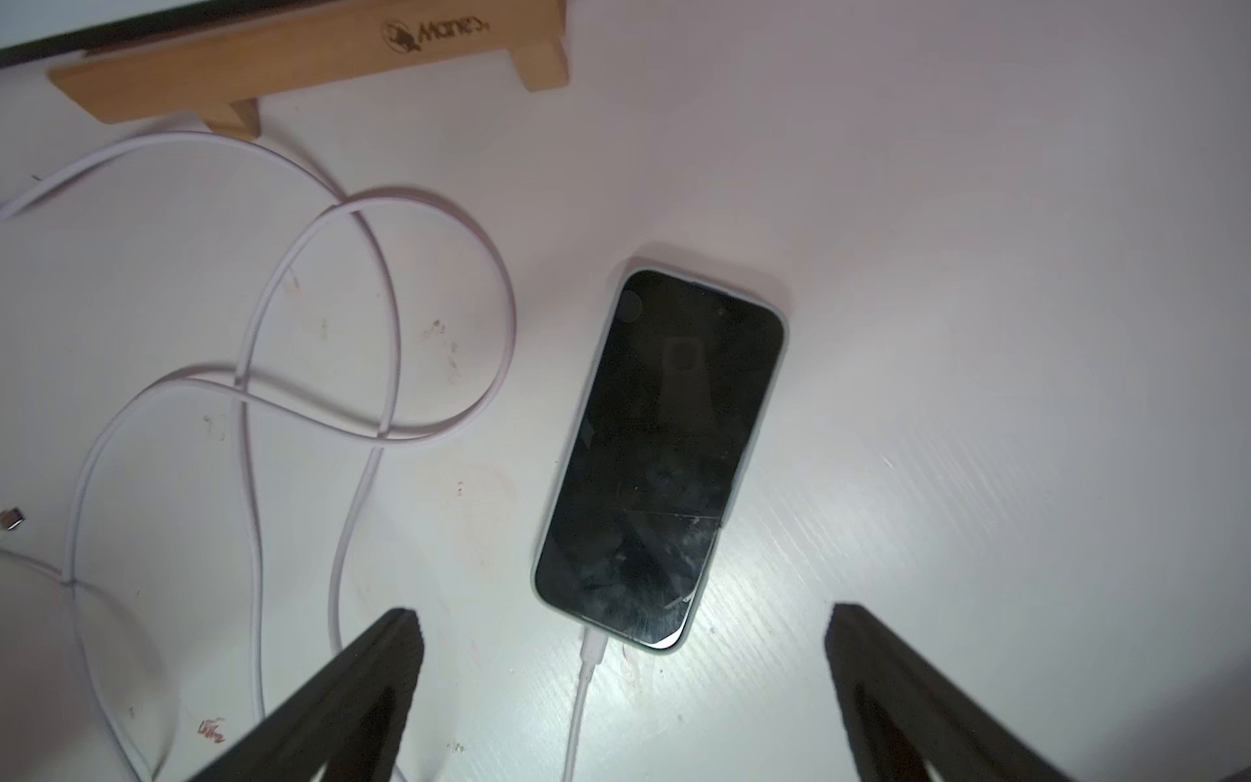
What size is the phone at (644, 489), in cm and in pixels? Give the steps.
True span: about 14.8 cm
Opposite edges: (599, 627), (712, 285)
Span in pixels = sqrt((712 - 599)^2 + (627 - 285)^2) = 360 px
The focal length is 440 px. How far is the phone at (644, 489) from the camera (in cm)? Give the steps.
Distance from the camera = focal length * true span / span in pixels = 440 * 14.8 / 360 = 18.1 cm
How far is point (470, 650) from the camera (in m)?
0.215
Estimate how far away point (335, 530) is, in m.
0.221
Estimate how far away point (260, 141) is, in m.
0.218
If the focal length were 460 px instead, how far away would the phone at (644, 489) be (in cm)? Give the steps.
Distance from the camera = focal length * true span / span in pixels = 460 * 14.8 / 360 = 18.9 cm
